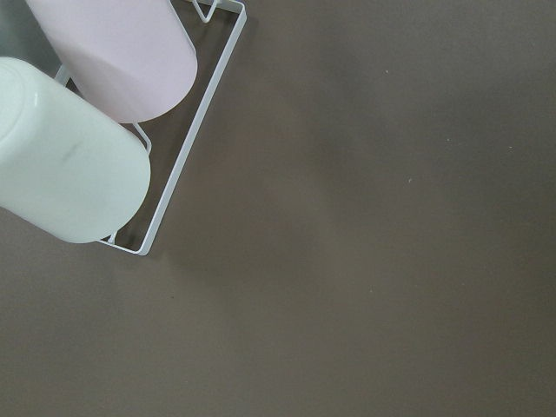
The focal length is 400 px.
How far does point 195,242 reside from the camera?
318 mm

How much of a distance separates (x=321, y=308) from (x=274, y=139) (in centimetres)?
14.1

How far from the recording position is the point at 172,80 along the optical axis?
0.779 ft

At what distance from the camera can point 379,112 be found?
334 millimetres

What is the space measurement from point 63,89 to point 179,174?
0.141 m

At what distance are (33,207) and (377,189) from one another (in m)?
0.233

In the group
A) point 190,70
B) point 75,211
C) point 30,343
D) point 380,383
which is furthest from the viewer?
point 30,343

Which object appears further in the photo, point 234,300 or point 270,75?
point 270,75

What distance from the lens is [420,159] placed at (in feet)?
1.059

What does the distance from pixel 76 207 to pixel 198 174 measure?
13.4 centimetres

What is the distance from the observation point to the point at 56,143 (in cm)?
18.0

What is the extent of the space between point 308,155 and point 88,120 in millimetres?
176

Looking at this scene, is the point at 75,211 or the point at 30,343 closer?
the point at 75,211

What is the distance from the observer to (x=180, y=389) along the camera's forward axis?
29.5 cm

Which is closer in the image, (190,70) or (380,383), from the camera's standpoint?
(190,70)

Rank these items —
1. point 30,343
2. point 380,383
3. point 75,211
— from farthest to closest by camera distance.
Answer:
1. point 30,343
2. point 380,383
3. point 75,211

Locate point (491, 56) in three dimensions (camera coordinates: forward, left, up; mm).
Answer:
(339, -179, 130)

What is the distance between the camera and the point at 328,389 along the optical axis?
0.289 m

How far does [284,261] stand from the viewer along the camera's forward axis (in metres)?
0.311

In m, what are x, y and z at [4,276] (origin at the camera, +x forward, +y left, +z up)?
(0.321, 0.218, -0.053)

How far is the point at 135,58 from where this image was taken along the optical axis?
0.214 metres

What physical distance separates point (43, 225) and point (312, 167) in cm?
19.4

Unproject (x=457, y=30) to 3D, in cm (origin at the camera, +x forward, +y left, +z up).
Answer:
(34.6, -15.4, 15.5)
